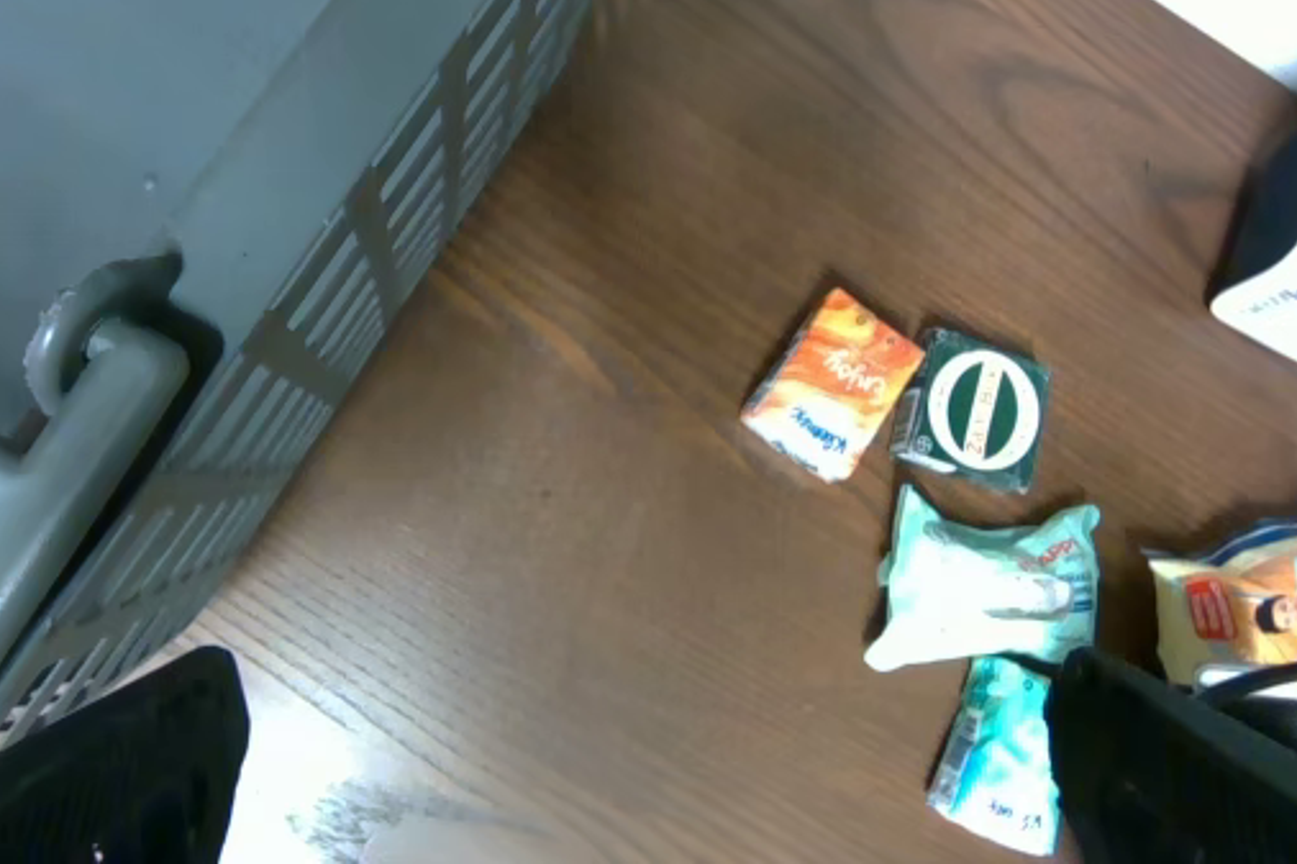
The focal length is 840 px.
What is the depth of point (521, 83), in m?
0.28
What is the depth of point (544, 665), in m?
0.36
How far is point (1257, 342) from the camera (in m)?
0.45
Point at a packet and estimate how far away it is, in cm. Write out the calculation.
Location: (818, 406)
Endpoints: (788, 454), (881, 322)
Size in the image = √((881 - 788)² + (454 - 322)²) = 161 px
True size ≈ 7.4 cm
Distance from the camera = focal length · true size / size in the image = 840 · 7.4 / 161 = 38.6 cm
